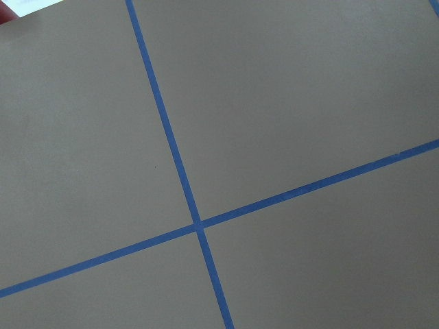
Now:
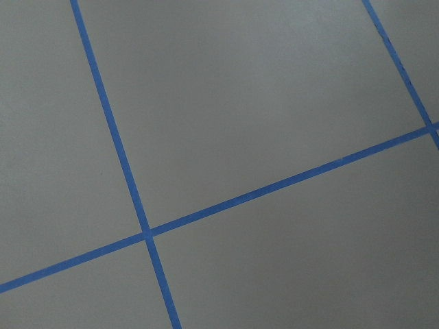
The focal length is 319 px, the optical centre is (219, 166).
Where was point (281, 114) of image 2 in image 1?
[334, 108]
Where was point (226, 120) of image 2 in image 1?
[276, 114]
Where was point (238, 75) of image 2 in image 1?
[288, 69]
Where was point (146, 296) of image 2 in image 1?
[197, 286]
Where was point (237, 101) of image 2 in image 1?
[288, 95]
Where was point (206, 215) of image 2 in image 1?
[256, 209]
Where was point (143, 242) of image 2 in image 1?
[194, 233]
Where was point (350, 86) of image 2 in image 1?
[408, 78]
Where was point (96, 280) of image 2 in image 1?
[150, 268]
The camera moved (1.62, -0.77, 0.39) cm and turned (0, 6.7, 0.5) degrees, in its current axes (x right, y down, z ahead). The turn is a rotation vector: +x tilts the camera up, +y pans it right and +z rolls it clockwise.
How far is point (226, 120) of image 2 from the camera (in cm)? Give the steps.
Same point in image 1: (276, 114)
Lens distortion: small
Without the rotation = (276, 114) rotated by (0, -6.7, -0.5) degrees = (238, 114)
Disparity in x = 238 - 226 = 12 px
Pixels from centre = 238 - 219 = 19 px
Depth = (focal length · move right - pixels from centre · move ahead) / disparity = (319 · 1.62 - 19 · 0.39) / 12 = (516.78 - 7.41) / 12 = 509.37 / 12 = 42.4 cm
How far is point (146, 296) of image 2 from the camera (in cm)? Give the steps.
Same point in image 1: (197, 286)
Lens distortion: small
Without the rotation = (197, 286) rotated by (0, -6.7, -0.5) degrees = (160, 288)
Disparity in x = 160 - 146 = 14 px
Pixels from centre = 160 - 219 = -59 px
Depth = (focal length · move right - pixels from centre · move ahead) / disparity = (319 · 1.62 - (-59) · 0.39) / 14 = (516.78 - (-23.01)) / 14 = 539.79 / 14 = 38.6 cm
